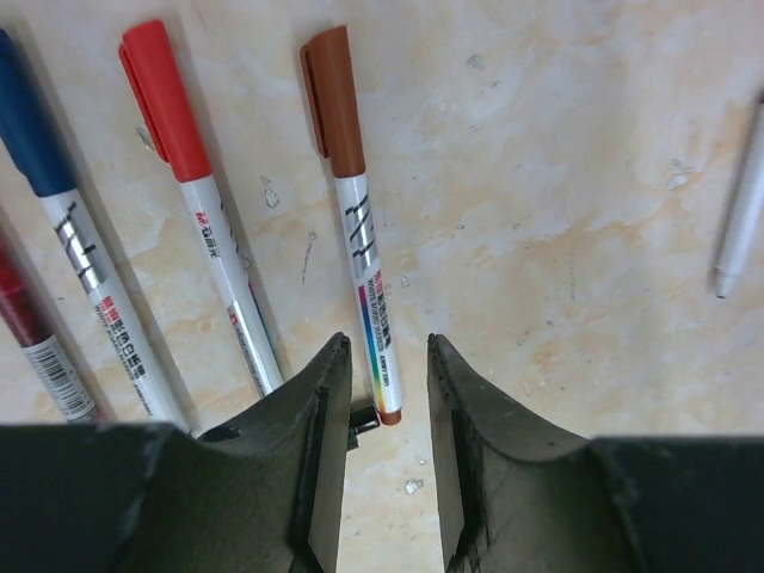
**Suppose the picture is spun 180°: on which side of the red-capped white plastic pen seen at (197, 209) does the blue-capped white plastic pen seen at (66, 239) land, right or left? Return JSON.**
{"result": "right"}

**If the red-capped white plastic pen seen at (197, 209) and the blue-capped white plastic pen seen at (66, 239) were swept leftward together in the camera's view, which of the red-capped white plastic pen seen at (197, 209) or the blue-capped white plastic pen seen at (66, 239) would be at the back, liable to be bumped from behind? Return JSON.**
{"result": "the red-capped white plastic pen"}

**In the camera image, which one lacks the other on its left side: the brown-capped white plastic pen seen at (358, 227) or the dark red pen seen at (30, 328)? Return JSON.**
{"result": "the dark red pen"}

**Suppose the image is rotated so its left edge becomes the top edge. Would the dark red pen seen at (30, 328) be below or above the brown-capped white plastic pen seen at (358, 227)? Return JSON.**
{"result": "above"}

